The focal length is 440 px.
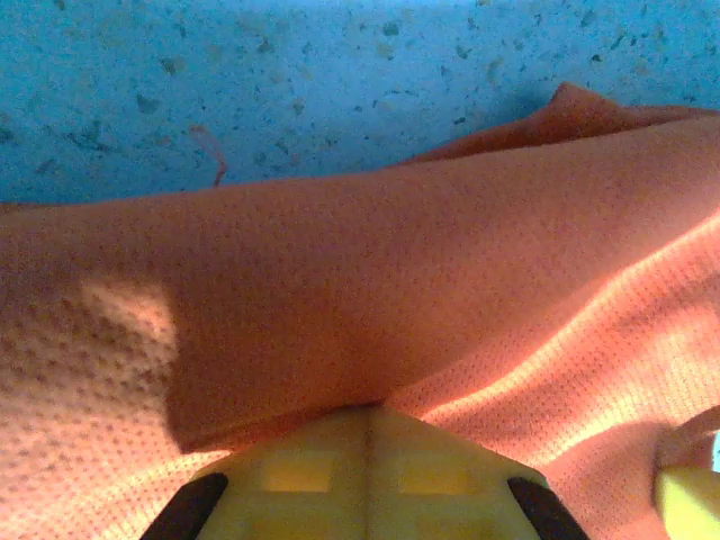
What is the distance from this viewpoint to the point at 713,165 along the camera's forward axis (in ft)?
0.280

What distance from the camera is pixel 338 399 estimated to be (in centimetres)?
8.6

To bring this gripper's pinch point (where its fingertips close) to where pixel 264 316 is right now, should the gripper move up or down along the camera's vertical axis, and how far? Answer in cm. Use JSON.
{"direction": "up", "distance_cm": 2.6}

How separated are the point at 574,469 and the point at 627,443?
0.052 feet

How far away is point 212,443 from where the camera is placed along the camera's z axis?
3.30 inches

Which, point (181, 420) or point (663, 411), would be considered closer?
point (181, 420)

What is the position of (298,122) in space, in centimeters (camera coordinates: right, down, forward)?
(-1.1, -2.6, 7.6)

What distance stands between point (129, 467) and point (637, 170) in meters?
0.110

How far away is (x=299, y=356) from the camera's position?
7.9 centimetres

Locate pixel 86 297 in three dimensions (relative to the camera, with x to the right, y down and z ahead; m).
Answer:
(-0.041, 0.004, 0.065)

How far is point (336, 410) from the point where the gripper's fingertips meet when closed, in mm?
11

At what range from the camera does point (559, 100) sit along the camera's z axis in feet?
0.283

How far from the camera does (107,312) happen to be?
0.067 m

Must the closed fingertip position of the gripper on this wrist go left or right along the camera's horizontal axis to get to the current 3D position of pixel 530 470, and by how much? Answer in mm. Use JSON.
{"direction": "right", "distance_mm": 24}

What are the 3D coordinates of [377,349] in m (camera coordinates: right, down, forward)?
(0.003, 0.015, 0.082)

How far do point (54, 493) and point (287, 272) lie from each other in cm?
5.4

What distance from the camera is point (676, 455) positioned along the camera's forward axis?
4.58 inches

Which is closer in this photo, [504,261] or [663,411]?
[504,261]

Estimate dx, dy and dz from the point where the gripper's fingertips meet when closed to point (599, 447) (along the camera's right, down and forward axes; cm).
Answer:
(5.9, 1.1, 1.7)

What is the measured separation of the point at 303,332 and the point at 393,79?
1.89 inches

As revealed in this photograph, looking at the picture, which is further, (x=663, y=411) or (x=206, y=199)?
(x=663, y=411)

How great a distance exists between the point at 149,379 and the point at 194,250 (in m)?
0.024

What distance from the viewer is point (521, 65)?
8.5 cm

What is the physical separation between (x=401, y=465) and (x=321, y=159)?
2.11 inches

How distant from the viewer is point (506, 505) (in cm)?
5.6
